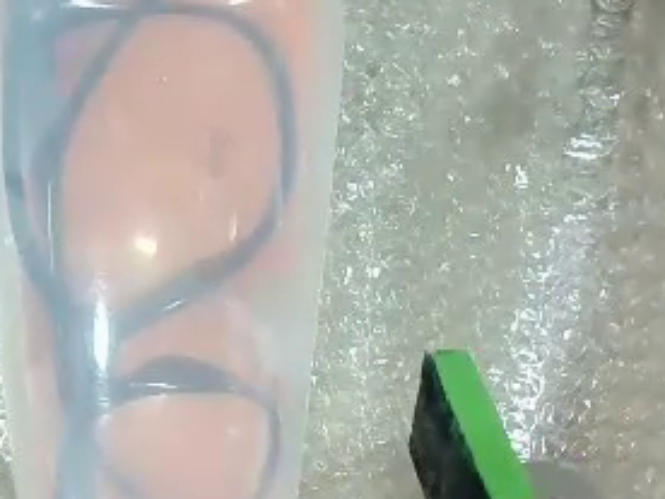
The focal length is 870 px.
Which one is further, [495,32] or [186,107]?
[495,32]

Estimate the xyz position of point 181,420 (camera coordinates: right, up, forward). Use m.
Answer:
(-0.029, -0.035, 0.171)

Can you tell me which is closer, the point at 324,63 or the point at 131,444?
the point at 324,63

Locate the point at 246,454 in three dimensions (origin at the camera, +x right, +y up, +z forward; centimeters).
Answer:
(-1.7, -4.4, 18.2)

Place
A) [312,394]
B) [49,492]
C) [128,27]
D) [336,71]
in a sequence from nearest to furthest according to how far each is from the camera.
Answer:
[128,27], [336,71], [49,492], [312,394]

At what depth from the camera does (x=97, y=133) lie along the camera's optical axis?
0.137 meters

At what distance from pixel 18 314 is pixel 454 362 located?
3.06 inches

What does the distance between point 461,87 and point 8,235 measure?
0.293ft

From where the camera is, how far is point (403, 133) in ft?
0.551

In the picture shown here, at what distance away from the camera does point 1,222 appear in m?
0.142

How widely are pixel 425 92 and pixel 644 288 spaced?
68 mm

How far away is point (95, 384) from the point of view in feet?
0.525

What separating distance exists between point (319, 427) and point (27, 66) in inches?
4.35

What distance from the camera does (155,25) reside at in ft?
0.432

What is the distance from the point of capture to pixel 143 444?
171 mm

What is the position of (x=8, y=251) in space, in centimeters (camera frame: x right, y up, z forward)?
(-5.6, -0.1, 14.4)

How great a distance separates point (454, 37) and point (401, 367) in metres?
0.077

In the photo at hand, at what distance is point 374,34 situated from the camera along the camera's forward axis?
156mm

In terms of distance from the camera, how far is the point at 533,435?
0.212 meters

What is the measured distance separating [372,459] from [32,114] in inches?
4.78

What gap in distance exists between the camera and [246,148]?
0.478ft

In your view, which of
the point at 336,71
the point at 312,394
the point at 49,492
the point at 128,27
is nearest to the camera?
the point at 128,27
